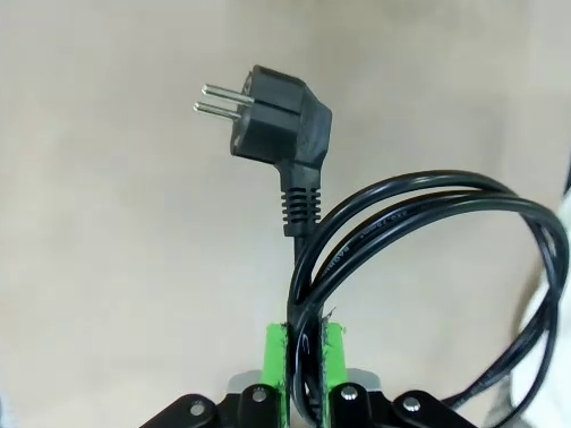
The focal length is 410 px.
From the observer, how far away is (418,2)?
27.4 centimetres

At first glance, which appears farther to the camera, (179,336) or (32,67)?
(179,336)

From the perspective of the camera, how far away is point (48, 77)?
293 mm

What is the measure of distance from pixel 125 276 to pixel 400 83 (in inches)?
11.09

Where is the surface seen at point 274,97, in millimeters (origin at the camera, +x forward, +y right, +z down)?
(124, -4, -36)

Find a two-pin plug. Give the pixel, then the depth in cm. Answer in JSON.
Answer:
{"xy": [270, 114], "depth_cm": 12.4}

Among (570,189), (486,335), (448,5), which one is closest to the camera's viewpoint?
(448,5)

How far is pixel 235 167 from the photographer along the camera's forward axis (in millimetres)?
315

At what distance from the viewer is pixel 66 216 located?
0.329 meters

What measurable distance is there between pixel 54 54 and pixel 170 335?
271mm

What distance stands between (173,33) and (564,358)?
0.425 metres

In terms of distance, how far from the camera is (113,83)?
0.296m

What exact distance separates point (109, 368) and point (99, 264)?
11.9cm

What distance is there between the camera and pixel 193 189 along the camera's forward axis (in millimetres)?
320

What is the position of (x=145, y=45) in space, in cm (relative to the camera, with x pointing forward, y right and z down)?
(28.7, -10.9, -13.0)

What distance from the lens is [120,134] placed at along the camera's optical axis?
12.12 inches

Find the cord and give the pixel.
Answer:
(397, 230)

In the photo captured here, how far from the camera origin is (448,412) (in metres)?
0.095

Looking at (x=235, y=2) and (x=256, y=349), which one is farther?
(x=256, y=349)
